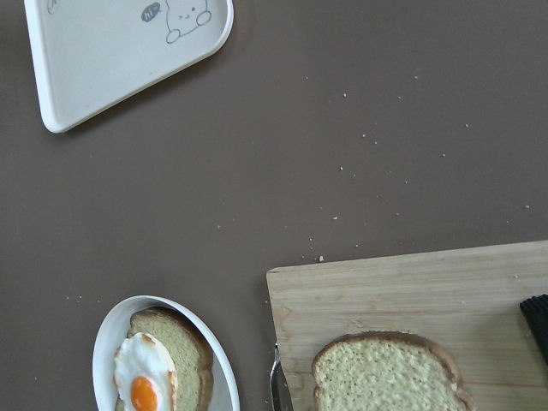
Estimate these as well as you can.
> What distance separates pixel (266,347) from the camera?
About 360 mm
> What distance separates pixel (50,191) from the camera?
About 524 mm
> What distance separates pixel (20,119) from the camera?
About 556 mm
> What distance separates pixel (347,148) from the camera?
About 315 mm
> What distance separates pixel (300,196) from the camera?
About 338 mm
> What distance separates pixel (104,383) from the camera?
About 449 mm
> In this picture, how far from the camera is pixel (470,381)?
About 260 mm
